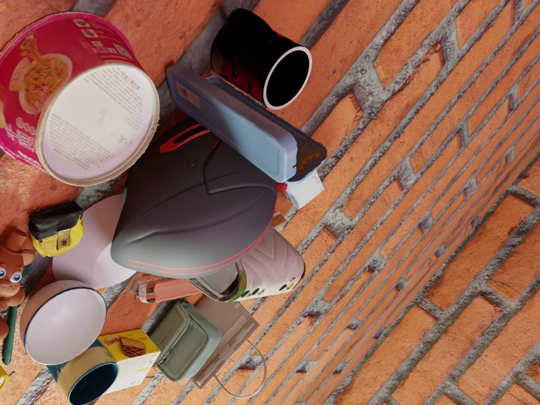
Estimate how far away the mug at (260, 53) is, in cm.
63.1
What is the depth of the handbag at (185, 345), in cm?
95.3
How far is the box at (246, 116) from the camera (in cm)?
58.7
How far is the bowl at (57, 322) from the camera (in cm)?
69.7
